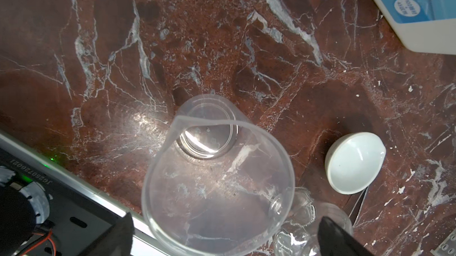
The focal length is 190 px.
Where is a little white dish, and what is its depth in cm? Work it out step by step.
Position in the image: (355, 156)
Endpoints: (327, 176), (385, 147)
Size in the image = √((385 − 327)² + (176 − 147)²) = 65 px
True size ≈ 6.7 cm
Depth = focal length × true size / size in the image = 190 × 6.7 / 65 = 19.6 cm
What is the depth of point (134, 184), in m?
0.187
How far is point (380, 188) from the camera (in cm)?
24.1
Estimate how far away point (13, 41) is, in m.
0.141
